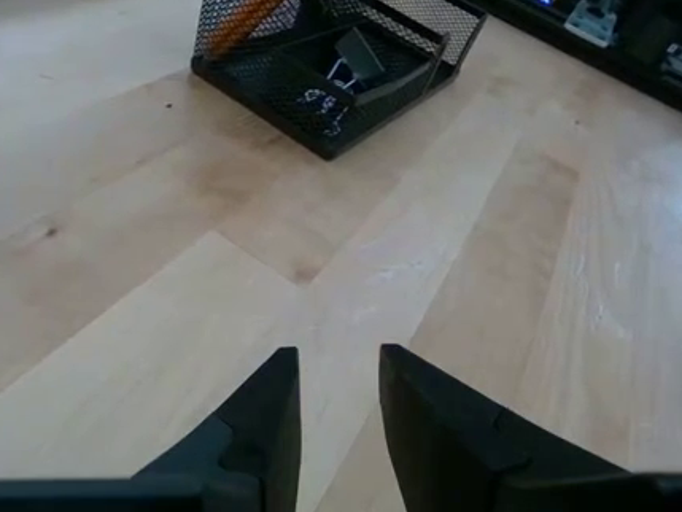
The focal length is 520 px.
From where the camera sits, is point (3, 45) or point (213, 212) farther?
point (3, 45)

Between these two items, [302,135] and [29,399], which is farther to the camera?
[302,135]

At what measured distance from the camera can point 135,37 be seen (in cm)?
30.3

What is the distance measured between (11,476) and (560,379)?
0.677 ft

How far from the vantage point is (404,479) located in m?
0.091

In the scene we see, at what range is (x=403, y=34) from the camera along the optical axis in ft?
1.087

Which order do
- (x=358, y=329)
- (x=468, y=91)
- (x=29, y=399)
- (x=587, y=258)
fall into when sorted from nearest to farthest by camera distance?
(x=29, y=399)
(x=358, y=329)
(x=587, y=258)
(x=468, y=91)

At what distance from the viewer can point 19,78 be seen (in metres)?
0.238

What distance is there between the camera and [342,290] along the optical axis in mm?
217

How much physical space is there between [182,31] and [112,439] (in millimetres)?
277

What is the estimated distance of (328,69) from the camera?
0.315 metres

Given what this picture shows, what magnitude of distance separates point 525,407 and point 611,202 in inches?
8.38

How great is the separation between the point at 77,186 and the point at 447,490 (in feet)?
0.624

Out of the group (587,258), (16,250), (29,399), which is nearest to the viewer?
(29,399)

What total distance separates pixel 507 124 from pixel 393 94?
133 millimetres

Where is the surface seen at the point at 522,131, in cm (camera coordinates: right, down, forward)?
(13.3, -9.2, 40.0)

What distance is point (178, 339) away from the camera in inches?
6.76

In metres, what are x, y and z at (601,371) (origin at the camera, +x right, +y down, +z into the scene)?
(0.116, 0.052, 0.240)

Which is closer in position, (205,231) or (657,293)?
(205,231)

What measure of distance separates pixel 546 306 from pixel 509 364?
2.04 inches

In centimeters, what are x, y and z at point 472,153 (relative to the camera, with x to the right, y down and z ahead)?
(8.4, -6.6, 34.7)

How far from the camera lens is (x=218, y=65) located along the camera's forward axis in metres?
0.291

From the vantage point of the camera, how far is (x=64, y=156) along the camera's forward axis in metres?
0.212
